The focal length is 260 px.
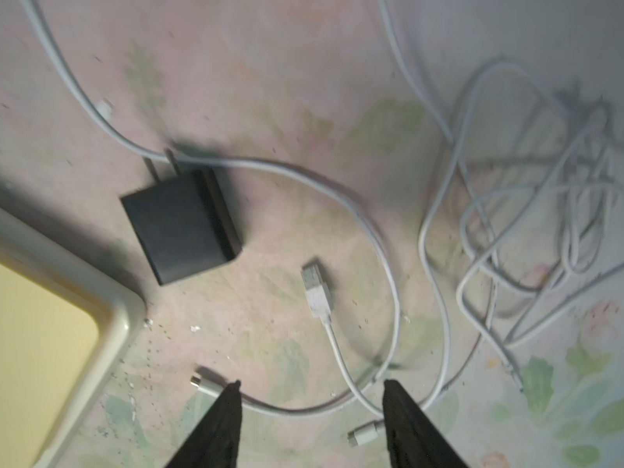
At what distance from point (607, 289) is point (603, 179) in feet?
0.258

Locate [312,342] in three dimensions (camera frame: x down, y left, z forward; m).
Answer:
(0.074, 0.000, 0.189)

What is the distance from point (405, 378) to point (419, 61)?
0.670 feet

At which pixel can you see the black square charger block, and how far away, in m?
[179,227], 0.141 m

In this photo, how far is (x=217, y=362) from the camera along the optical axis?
18.7cm

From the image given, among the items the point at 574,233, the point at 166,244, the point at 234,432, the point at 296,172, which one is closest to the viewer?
the point at 234,432

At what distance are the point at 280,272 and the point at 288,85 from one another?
10.9 cm

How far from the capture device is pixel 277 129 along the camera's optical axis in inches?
6.38

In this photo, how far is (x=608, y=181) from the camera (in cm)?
18.5

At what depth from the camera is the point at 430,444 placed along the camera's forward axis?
0.212 ft

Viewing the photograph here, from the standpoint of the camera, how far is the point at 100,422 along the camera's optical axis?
0.617 ft

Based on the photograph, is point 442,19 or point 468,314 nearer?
point 442,19

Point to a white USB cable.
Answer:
(317, 296)

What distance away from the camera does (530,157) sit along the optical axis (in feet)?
0.582

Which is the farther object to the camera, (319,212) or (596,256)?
(596,256)

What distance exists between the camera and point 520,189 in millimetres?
181

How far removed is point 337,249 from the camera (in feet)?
0.584

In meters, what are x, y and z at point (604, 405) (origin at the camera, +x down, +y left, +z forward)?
(0.135, -0.246, 0.222)

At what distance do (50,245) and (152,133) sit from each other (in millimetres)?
87
